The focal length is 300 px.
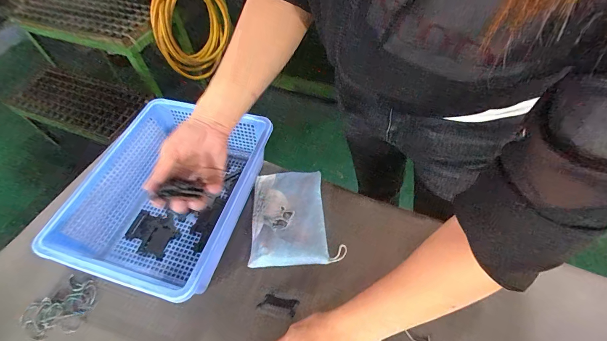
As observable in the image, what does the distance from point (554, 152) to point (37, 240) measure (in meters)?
0.553

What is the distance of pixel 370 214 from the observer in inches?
20.12

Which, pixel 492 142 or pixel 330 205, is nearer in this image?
pixel 492 142

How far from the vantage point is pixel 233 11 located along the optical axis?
1468 millimetres

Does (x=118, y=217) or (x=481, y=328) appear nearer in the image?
(x=481, y=328)

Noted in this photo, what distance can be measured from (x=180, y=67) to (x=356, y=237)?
1153 millimetres

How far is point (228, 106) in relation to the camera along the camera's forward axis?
386 mm

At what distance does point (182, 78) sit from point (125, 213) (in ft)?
3.531

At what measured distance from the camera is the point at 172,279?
18.33 inches

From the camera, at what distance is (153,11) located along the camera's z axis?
1.132 m

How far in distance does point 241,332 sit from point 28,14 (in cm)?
174.2

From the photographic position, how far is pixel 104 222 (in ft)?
1.599

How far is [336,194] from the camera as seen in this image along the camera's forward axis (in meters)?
0.532

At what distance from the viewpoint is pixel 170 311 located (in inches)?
17.32

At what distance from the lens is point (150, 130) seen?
55.1cm

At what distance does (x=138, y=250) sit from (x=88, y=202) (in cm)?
10.5

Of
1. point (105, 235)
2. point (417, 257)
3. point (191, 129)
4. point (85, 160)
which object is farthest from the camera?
point (85, 160)

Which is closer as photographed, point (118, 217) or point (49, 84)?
point (118, 217)

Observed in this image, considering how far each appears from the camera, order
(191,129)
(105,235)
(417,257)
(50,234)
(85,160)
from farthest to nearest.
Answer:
(85,160)
(105,235)
(50,234)
(191,129)
(417,257)

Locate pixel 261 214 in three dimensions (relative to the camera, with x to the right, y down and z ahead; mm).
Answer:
(-68, 72, 491)

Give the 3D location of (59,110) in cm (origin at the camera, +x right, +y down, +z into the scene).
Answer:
(-124.7, -30.7, 154.6)

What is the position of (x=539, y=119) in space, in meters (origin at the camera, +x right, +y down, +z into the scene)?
(0.152, -0.033, 0.196)

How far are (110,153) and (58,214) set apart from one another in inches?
4.45
